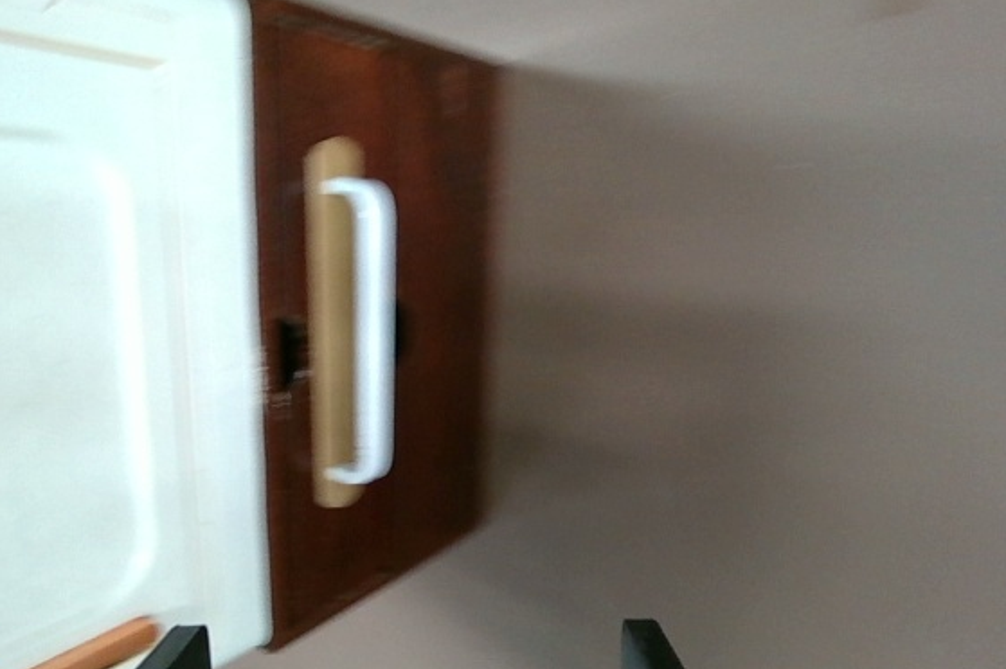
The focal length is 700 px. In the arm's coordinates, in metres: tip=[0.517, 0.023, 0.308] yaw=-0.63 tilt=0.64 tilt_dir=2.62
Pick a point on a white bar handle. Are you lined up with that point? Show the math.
White bar handle: pixel (364, 335)
Going straight down, the gripper lands at: (755, 367)
Error right in the picture ≈ -0.160 m
Error up in the picture ≈ 0.026 m
Picture right, in the arm's axes = (cos(yaw), sin(yaw)) = (cos(-0.63), sin(-0.63)) = (0.808, -0.589)
Picture up, in the arm's axes = (-sin(yaw), cos(yaw)) = (0.589, 0.808)
Move = error right × picture right + error up × picture up = -0.160 × (0.808, -0.589) + 0.026 × (0.589, 0.808) = (-0.114, 0.115) m
Target = tip + move = (0.517, 0.023) + (-0.114, 0.115) = (0.403, 0.138) m
Length of the move = √((-0.114)² + 0.115²) = 0.162 m
Lined up (within 0.02 m)? 0.162 ≥ 0.02, so no
